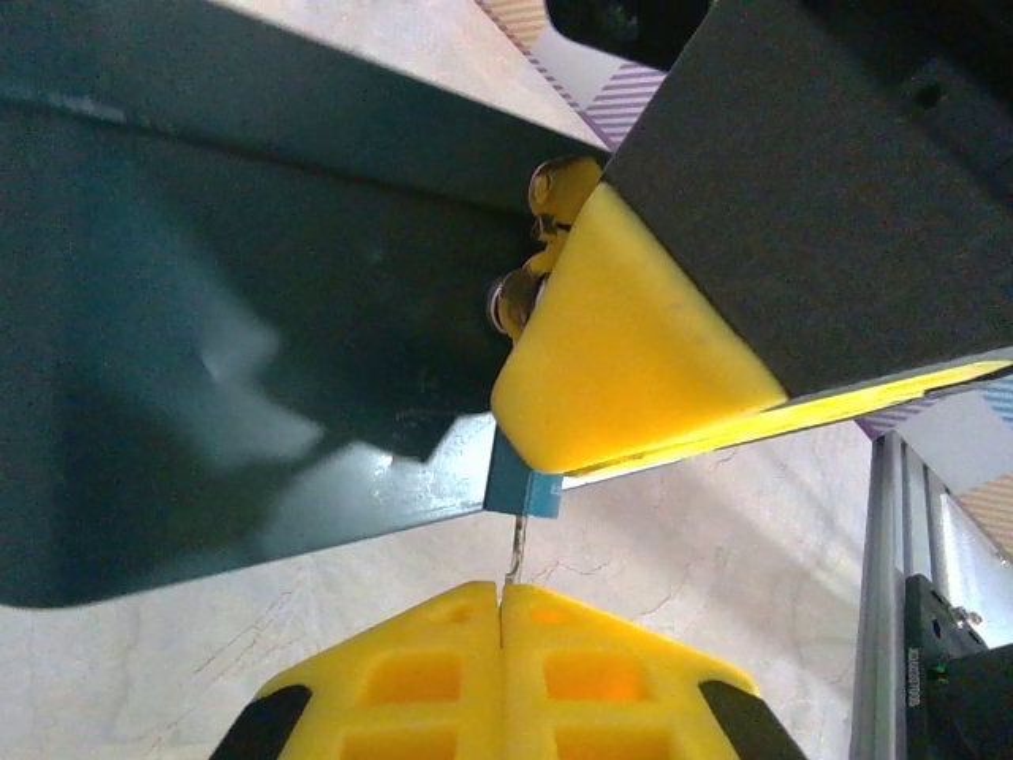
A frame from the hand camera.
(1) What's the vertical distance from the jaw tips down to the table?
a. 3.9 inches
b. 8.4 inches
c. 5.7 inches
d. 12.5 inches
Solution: a
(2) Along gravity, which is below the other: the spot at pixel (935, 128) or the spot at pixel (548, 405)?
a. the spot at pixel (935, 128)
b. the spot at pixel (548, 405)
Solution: b
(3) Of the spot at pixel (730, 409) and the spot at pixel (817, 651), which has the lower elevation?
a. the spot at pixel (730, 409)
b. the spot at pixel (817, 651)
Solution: b
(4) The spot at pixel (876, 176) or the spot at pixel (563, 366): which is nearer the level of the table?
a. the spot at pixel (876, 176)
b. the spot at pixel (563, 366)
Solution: b
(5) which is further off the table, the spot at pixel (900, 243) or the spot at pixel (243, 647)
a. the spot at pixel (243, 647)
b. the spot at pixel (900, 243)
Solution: b
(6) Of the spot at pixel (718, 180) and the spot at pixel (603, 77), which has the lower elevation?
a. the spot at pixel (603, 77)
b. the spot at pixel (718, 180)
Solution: a
